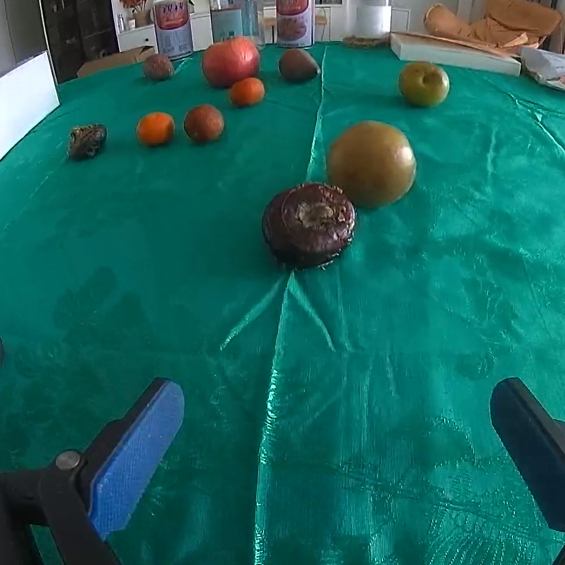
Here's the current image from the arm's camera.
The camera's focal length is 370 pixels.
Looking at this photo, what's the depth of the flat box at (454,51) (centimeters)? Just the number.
45.6
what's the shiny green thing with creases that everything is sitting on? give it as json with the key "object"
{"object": "tablecloth"}
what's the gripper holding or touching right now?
nothing, it's empty
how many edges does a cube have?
12 edges
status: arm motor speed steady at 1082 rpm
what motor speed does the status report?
1082 rpm
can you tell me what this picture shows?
a gripper's two fingers reaching over a table with a shiny cloth, with various round fruits and vegetables scattered on it and some cans and other items at the back.
